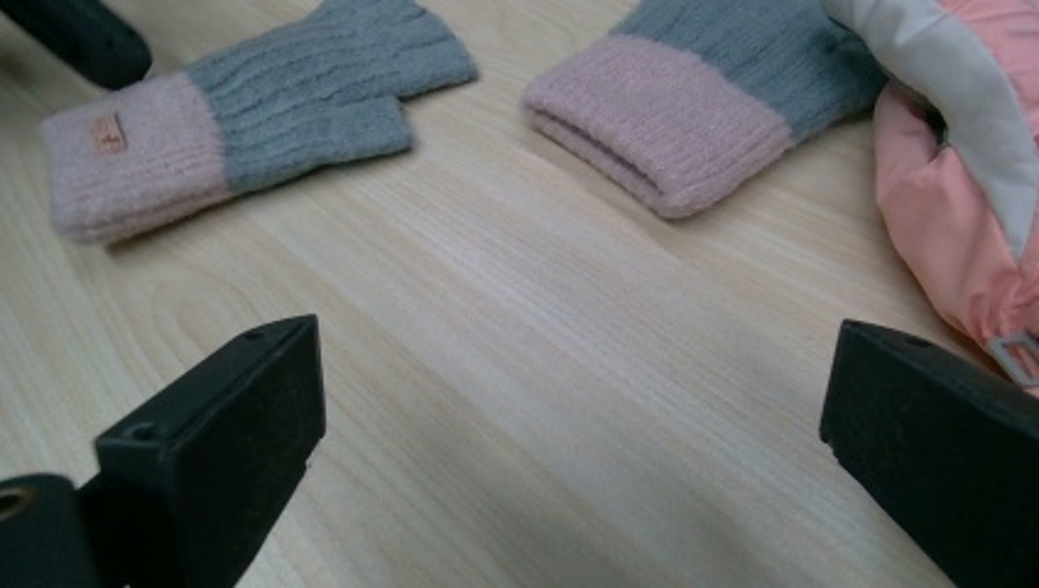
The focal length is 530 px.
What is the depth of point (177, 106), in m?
0.196
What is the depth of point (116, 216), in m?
0.175
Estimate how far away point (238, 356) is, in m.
0.076
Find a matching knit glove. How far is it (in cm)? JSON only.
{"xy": [283, 106], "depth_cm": 19.9}
